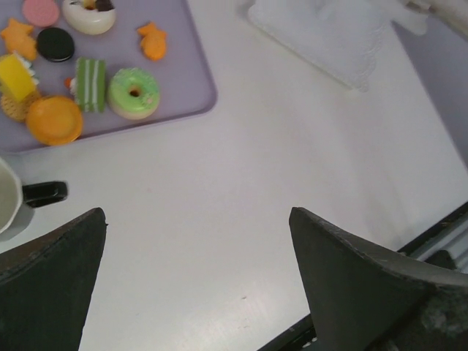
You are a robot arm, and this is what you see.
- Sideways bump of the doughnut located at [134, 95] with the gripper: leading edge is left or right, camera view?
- Left
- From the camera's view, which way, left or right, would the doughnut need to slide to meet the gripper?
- Right
